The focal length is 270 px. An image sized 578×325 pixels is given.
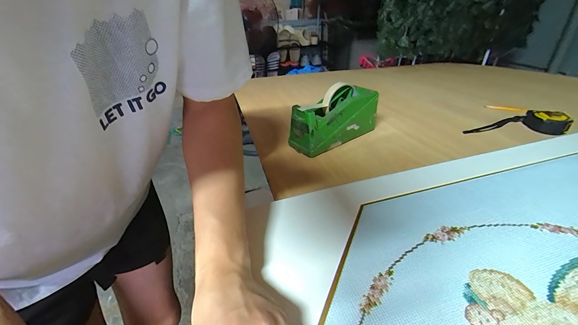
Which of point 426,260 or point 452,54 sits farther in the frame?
point 452,54

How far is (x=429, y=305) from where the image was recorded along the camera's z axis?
26.4 centimetres

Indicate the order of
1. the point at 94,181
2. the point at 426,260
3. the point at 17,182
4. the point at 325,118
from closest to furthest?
1. the point at 17,182
2. the point at 94,181
3. the point at 426,260
4. the point at 325,118

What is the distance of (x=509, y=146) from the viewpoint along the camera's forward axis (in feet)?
1.70

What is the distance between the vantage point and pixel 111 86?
9.51 inches

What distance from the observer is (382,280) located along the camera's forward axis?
28.9 centimetres

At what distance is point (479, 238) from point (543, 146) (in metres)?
0.33

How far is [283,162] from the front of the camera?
1.723ft

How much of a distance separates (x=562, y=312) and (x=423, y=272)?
0.12 m

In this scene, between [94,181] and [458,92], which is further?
[458,92]

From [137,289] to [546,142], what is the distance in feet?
2.77

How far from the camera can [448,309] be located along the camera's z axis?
0.26 m

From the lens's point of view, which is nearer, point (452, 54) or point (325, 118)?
point (325, 118)

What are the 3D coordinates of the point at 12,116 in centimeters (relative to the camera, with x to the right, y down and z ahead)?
(-17.5, -2.9, 16.8)

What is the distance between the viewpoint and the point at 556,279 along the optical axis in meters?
0.28

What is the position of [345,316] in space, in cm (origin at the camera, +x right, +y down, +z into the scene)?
(5.6, 15.2, 26.2)

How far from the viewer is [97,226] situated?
0.983 feet

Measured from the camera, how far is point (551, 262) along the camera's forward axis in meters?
0.29

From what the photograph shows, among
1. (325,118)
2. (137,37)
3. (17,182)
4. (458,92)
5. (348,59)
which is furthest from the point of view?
(348,59)

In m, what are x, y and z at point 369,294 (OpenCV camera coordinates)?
(0.085, 0.138, 0.278)

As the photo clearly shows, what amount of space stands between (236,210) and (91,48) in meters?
0.20

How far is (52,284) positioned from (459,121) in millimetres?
860

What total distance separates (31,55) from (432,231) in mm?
421
